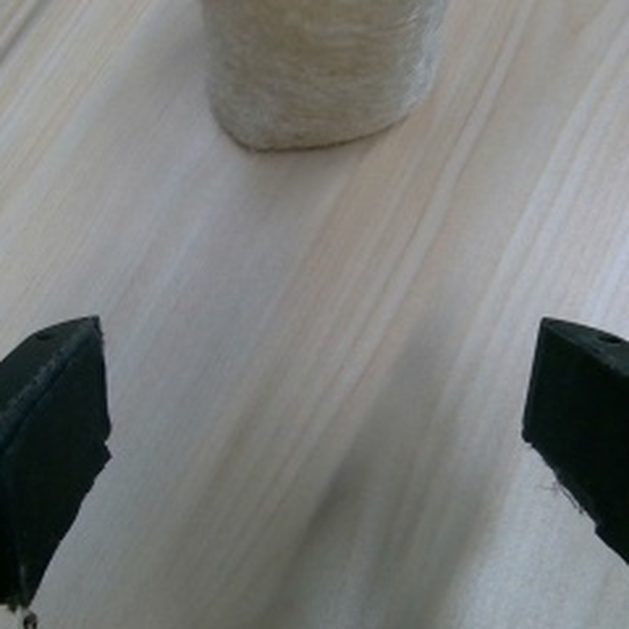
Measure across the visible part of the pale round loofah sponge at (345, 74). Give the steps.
True size ~ 5.8 cm
Edges: (210, 74), (433, 74)
Size in pixels = 433 - 210 = 223 px
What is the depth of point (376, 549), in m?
0.133
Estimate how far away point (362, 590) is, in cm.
13.1
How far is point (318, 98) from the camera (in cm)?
13.9
